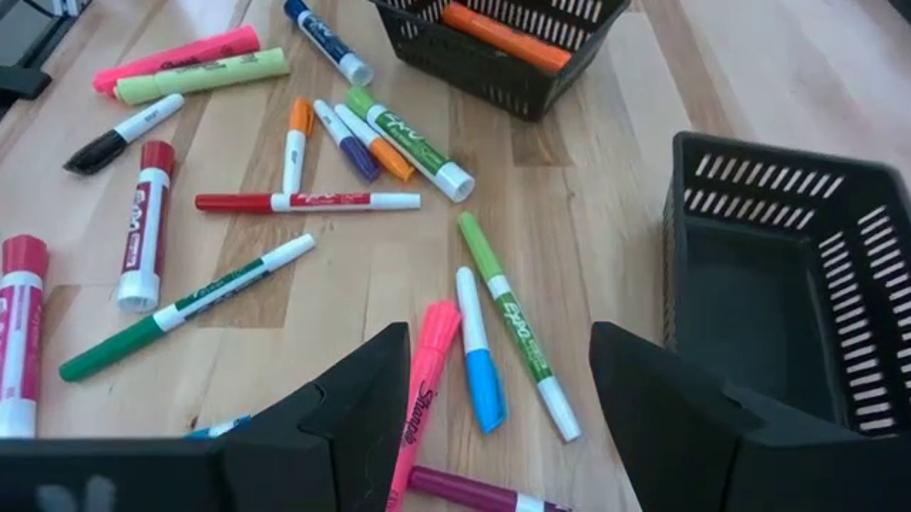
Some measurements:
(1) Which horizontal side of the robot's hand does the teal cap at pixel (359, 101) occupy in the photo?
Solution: Left
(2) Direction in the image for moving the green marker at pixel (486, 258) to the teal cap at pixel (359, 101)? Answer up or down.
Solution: Up
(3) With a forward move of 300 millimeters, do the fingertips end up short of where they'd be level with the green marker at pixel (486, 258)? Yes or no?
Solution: No
